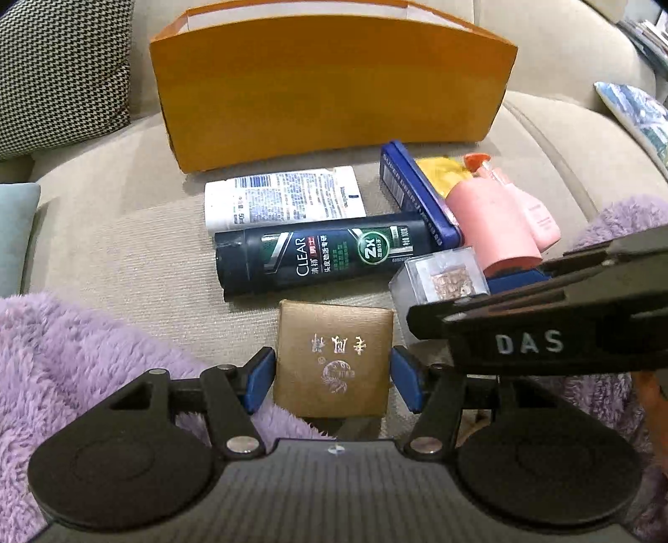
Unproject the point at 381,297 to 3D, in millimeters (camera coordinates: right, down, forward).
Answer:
(30, 16, 191)

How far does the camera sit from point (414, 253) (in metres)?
0.182

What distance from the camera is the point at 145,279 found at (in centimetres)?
19.0

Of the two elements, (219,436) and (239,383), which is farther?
(239,383)

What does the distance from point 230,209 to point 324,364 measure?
115mm

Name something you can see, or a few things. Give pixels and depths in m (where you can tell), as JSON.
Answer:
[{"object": "dark CLEAR shampoo bottle", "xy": [322, 257]}, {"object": "small gold box", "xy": [334, 359], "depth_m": 0.129}]

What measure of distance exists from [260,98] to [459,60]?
0.527 ft

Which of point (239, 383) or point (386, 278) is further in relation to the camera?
point (386, 278)

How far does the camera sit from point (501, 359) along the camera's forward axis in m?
0.082

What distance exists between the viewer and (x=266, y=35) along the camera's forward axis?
0.489ft

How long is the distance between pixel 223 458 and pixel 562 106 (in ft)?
2.312

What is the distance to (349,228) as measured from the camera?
0.179m

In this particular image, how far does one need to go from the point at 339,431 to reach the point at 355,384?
4.1 centimetres

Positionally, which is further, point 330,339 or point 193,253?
point 193,253

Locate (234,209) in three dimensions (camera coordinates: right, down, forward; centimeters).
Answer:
(-6.2, -3.9, 18.6)

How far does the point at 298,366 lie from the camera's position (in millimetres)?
127

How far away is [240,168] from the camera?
239 millimetres

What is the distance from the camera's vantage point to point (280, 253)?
0.170 m
